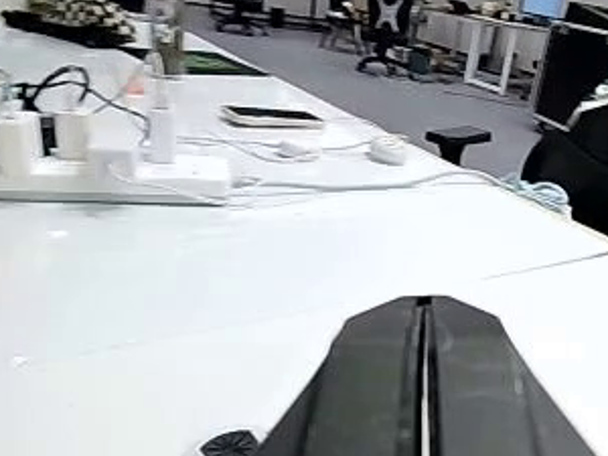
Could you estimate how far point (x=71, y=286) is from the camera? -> 501 mm
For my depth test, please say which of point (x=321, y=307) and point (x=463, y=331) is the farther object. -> point (x=321, y=307)
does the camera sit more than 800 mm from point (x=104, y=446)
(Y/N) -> N
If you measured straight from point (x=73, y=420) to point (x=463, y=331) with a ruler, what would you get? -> 327 mm
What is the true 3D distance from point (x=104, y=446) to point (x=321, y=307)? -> 199 mm
